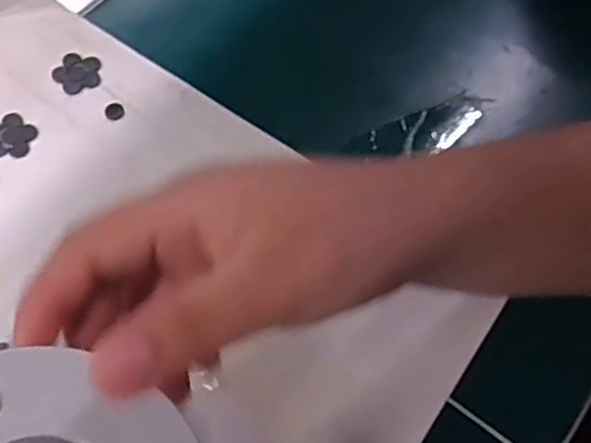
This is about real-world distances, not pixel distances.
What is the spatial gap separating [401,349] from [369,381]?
2.1cm

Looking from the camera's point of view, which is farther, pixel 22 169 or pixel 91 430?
pixel 22 169

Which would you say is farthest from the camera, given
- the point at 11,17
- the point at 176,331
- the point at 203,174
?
the point at 11,17

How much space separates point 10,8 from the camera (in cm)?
40.9

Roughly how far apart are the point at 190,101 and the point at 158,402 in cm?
22.3

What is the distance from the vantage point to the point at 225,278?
0.176 meters

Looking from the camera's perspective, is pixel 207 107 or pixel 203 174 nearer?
pixel 203 174

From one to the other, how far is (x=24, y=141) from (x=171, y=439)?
236 mm

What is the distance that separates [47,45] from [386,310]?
0.799 feet

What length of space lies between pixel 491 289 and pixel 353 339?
7.9 cm

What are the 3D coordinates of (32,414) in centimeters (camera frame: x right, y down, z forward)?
(-6.7, 4.9, 17.7)

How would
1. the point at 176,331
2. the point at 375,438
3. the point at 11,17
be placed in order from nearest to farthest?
the point at 176,331
the point at 375,438
the point at 11,17

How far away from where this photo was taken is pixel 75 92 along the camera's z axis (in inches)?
15.31

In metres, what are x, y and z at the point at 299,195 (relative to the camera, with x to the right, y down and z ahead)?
(0.001, -0.007, 0.193)

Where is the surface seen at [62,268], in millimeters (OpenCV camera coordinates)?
(-64, 13, 194)

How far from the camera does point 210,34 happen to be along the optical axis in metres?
0.437

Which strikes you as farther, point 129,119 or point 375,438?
point 129,119

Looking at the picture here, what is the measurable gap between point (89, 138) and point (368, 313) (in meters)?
0.176

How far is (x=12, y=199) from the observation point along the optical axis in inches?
14.06

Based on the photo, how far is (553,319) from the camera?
1.039 ft

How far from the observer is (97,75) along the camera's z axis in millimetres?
393

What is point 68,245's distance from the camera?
19.6cm

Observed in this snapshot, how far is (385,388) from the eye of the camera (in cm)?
31.7
